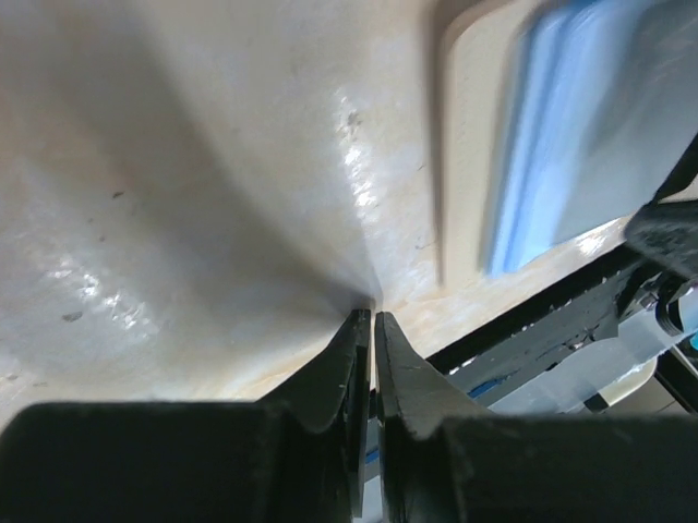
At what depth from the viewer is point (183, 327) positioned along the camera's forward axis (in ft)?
0.366

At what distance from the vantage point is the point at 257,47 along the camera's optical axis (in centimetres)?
6.9

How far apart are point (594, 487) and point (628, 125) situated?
4.67 inches

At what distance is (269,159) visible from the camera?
8.6cm

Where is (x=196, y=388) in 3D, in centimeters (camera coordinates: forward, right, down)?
(13.7, -4.4, 3.6)

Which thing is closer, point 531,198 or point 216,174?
point 216,174

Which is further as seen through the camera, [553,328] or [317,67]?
[553,328]

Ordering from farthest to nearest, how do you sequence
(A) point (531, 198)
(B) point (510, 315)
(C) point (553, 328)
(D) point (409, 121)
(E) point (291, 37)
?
(C) point (553, 328), (B) point (510, 315), (A) point (531, 198), (D) point (409, 121), (E) point (291, 37)

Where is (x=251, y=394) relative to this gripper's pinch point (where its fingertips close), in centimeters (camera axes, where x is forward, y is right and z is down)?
(0.7, -3.8, 2.5)

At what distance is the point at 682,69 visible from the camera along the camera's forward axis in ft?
0.362

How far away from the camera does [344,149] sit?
9.3 cm

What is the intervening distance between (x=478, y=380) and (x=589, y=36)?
231 mm

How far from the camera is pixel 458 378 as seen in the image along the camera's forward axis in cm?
26.3

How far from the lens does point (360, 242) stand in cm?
11.9

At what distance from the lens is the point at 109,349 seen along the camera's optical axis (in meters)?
0.105

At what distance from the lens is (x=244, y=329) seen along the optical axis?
0.410 ft

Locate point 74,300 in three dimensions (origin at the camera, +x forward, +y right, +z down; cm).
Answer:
(9.0, -5.1, 0.7)

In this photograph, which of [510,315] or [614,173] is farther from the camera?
[510,315]

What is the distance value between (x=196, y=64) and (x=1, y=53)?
2.2 centimetres

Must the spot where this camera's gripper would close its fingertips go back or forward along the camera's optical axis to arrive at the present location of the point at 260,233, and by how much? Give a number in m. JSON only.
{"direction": "back", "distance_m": 0.049}

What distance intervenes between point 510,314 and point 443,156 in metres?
0.163

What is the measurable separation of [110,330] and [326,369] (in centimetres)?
4.7

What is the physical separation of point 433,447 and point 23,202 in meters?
0.069

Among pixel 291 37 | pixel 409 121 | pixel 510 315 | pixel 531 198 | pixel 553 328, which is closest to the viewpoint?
pixel 291 37

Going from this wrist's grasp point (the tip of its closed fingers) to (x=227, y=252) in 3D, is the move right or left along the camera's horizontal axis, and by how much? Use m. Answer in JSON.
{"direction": "left", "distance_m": 0.032}

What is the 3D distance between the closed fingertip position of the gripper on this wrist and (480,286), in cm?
5.5

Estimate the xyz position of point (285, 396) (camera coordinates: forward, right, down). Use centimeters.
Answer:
(8.1, -1.1, 2.3)
